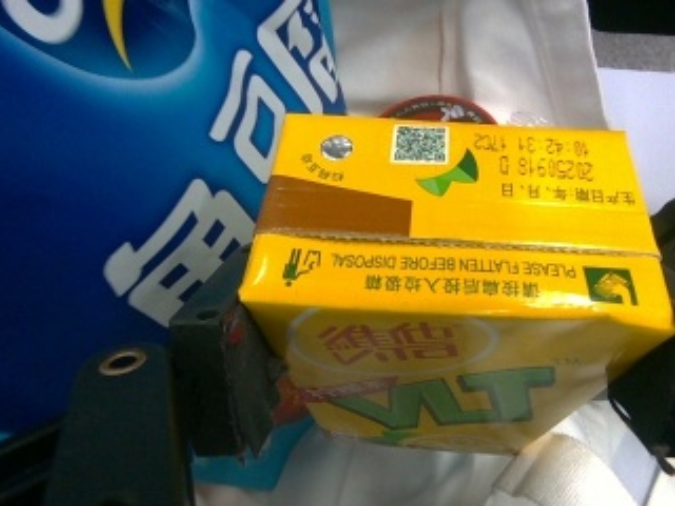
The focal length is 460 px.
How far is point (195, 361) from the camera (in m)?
0.068
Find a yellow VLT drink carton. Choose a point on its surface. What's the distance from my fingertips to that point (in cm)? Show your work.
Where the fingertips would meet: at (431, 283), depth ≈ 11.4 cm
Yellow VLT drink carton: at (452, 306), depth ≈ 7.0 cm
Ahead = object depth - fingertip depth = 7.0 - 11.4 = -4.4 cm
Right of the fingertips ≈ 0.0 cm
Down from the fingertips ≈ 0.1 cm
Total distance = sqrt(ahead^2 + right^2 + down^2) = sqrt((-4.4)^2 + 0.0^2 + 0.1^2) = 4.4 cm
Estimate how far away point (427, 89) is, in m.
0.241
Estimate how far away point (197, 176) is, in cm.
10.0
